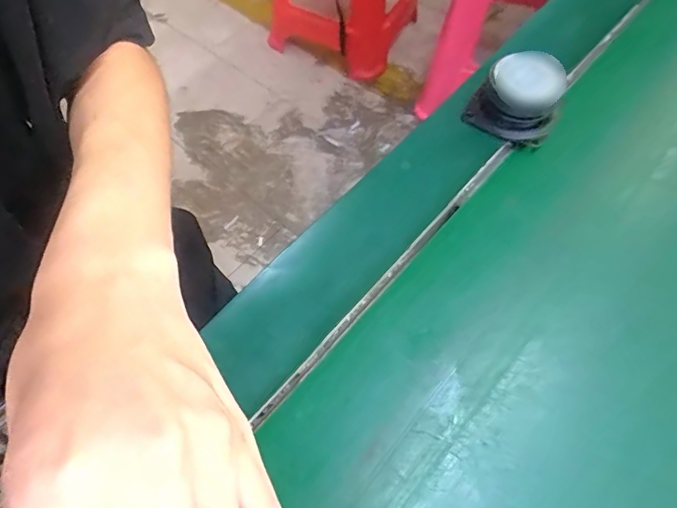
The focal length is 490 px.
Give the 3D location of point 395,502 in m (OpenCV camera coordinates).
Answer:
(0.024, 0.107, 0.214)

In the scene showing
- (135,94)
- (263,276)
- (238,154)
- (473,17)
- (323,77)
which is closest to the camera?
(263,276)

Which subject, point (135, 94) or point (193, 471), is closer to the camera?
point (193, 471)

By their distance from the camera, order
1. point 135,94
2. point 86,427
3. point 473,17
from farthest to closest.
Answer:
point 473,17 > point 135,94 > point 86,427

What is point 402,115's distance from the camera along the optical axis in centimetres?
129.8

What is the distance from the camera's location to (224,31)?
4.716 ft

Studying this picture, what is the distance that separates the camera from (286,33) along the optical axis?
53.72 inches

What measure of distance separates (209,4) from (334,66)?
53.6 cm

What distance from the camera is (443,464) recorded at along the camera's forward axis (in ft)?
0.732

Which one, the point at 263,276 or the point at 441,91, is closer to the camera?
the point at 263,276

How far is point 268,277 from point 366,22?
116.1cm

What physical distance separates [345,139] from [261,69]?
0.333 m

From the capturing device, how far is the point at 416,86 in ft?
4.412

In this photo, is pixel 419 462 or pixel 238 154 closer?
pixel 419 462

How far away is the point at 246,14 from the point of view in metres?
1.534

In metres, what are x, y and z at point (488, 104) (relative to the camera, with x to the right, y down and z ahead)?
(0.092, -0.093, 0.310)

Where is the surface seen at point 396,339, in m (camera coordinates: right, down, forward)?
(0.029, 0.043, 0.249)

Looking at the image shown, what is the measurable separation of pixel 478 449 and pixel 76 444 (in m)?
0.172

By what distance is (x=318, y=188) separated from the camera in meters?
1.177

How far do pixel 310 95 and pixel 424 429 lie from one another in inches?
48.77

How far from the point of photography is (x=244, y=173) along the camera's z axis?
4.021 feet

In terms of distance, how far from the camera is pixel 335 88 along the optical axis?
4.494 feet

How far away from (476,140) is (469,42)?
1002 millimetres
